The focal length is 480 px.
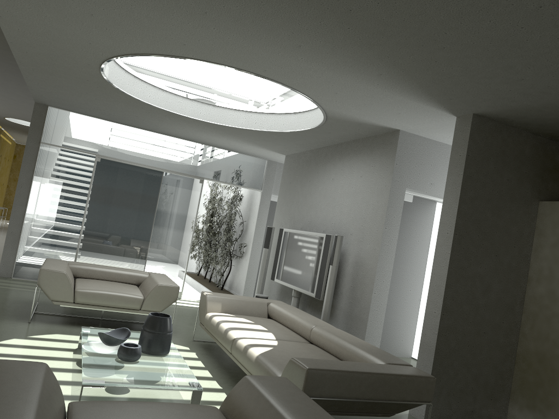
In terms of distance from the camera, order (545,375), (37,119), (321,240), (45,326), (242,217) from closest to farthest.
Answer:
(545,375), (45,326), (321,240), (37,119), (242,217)

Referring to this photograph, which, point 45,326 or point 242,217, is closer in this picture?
point 45,326

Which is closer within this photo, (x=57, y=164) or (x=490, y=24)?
(x=490, y=24)

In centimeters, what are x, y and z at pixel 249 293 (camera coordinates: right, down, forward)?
(-55, 153, 880)

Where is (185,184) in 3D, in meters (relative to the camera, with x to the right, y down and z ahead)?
(-1.60, -0.43, 8.29)

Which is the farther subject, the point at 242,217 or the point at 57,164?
the point at 242,217

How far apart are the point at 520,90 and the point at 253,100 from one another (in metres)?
3.35

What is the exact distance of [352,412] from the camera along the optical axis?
3.25 metres

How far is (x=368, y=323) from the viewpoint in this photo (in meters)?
5.09

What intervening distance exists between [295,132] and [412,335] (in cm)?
287

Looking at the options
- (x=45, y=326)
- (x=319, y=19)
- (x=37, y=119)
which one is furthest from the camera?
(x=37, y=119)

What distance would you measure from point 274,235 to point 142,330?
4.08 meters

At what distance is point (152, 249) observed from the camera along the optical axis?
8091mm

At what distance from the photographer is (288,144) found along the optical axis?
7.12 meters

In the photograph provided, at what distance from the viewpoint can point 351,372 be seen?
307cm

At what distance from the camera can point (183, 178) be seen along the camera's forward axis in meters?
8.27

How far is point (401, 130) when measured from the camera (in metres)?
5.22

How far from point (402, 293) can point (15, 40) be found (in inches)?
186

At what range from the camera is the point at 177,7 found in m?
3.21

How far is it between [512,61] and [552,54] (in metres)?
0.24

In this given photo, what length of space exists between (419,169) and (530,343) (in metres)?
2.04

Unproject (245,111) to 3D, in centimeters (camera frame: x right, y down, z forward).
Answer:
(-46, -133, 657)

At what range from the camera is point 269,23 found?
3.19 meters
